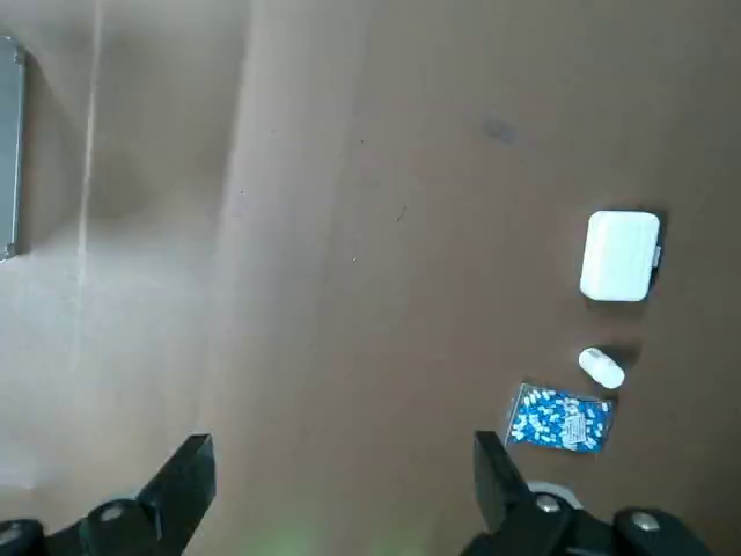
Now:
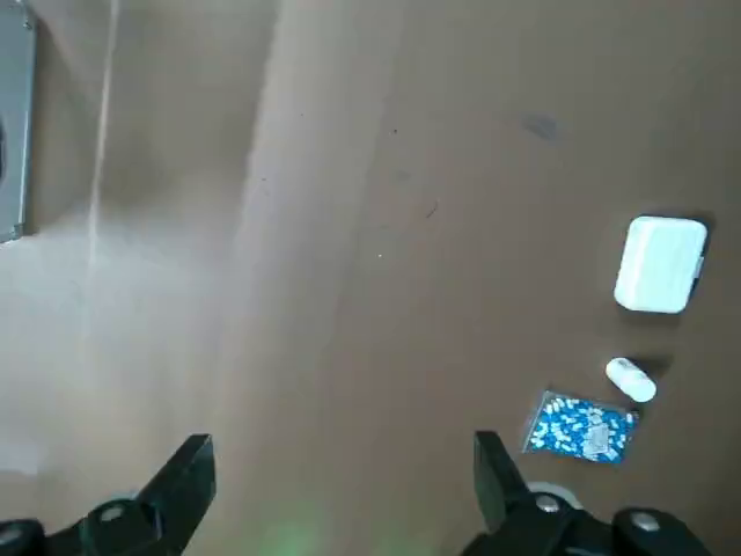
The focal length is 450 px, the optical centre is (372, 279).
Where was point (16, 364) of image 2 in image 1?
[11, 379]
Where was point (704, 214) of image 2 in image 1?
[657, 207]
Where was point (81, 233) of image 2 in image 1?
[71, 250]
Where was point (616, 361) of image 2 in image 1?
[587, 352]
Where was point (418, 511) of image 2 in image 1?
[406, 509]
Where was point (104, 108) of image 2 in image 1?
[90, 132]
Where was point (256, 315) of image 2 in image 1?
[240, 322]
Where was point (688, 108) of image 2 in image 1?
[634, 109]
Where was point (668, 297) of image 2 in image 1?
[630, 286]
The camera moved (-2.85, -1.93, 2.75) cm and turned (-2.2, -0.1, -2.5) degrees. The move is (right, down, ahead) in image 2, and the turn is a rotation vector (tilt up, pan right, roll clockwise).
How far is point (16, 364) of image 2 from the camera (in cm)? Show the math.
In image 1: (11, 379)
Lens distortion: small
With the camera's turn undone = (11, 379) rotated by (2.2, 0.1, 2.5) degrees = (11, 345)
Disparity in y = 345 - 364 = -19 px
Pixels from centre = 345 - 279 = 66 px
Depth = (focal length * move down - pixels from centre * move ahead) / disparity = (450 * (-1.93) - 66 * 2.75) / (-19) = (-868.5 - 181.5) / (-19) = -1050 / (-19) = 55.3 cm
